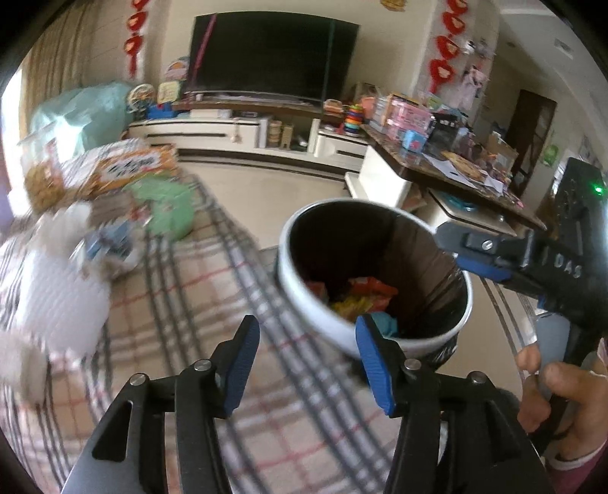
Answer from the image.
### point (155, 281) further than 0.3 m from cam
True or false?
false

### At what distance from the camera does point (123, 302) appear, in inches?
roughly 5.7 in

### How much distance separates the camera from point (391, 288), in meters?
roughly 0.317 m

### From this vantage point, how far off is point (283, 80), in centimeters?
roughly 122.9 cm

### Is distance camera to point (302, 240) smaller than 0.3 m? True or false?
true

